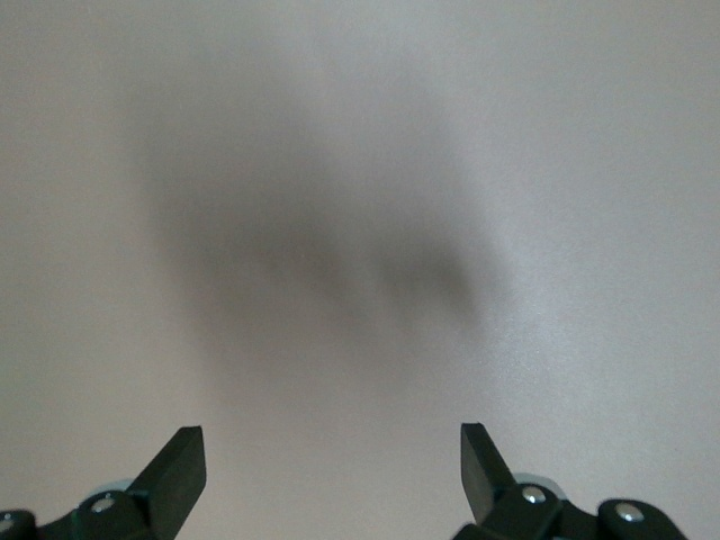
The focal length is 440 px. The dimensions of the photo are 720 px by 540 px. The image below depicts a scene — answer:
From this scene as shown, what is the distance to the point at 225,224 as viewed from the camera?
34.2cm

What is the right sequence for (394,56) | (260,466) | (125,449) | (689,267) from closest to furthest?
1. (689,267)
2. (394,56)
3. (260,466)
4. (125,449)

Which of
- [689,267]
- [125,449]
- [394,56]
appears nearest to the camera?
[689,267]

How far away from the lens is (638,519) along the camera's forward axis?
0.092m

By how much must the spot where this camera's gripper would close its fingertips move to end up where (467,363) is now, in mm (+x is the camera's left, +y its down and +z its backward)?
(-84, 5, -141)

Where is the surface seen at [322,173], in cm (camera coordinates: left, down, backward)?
(3.0, -7.3, -32.4)

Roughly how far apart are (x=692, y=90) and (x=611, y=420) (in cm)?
21.6

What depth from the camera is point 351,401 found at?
322 mm

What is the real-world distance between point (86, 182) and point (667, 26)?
447 mm

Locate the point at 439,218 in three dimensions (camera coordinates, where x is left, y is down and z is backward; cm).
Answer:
(-5.4, -3.7, -30.7)

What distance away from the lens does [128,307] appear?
0.362 meters

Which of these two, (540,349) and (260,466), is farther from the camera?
(260,466)

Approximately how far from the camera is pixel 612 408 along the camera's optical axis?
28.4 centimetres

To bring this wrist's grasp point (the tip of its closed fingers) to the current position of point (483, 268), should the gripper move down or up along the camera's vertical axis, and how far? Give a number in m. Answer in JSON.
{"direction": "up", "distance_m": 0.062}

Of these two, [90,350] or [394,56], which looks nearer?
[394,56]

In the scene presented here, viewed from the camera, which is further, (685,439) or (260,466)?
(260,466)

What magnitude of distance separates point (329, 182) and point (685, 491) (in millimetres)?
313

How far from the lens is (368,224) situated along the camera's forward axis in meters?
0.318

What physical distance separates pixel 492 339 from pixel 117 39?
0.384 meters

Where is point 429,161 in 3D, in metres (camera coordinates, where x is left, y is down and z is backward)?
(-0.047, -0.078, -0.307)

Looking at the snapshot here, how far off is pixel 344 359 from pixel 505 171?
176 mm

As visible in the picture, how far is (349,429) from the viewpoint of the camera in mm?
323

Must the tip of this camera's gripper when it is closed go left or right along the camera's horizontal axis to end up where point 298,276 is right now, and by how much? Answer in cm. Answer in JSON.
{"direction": "left", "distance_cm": 3.8}

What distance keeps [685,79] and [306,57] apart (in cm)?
25.4

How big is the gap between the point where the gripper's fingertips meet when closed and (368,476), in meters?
0.181

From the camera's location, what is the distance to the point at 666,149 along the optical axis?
274 millimetres

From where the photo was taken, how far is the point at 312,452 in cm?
32.8
